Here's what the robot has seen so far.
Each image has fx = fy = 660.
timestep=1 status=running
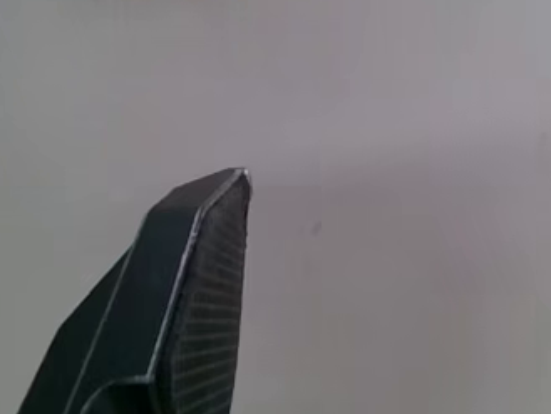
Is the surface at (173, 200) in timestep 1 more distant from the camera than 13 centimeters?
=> No.
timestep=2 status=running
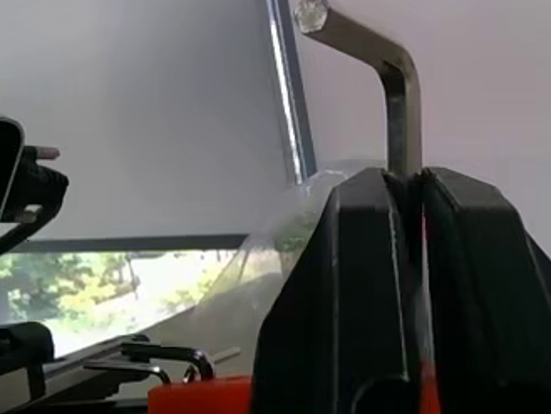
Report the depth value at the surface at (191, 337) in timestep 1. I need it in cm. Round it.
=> 7 centimeters.
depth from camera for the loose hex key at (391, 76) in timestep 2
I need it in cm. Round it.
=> 10 centimeters.
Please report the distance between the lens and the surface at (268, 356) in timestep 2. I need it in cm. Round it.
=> 7 centimeters.
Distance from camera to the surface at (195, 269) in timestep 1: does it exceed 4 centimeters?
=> Yes.
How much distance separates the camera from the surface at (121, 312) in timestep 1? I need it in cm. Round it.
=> 7 centimeters.
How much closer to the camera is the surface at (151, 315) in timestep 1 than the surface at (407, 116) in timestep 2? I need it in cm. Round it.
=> 3 centimeters.
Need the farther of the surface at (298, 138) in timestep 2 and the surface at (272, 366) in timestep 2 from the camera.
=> The surface at (298, 138) in timestep 2.
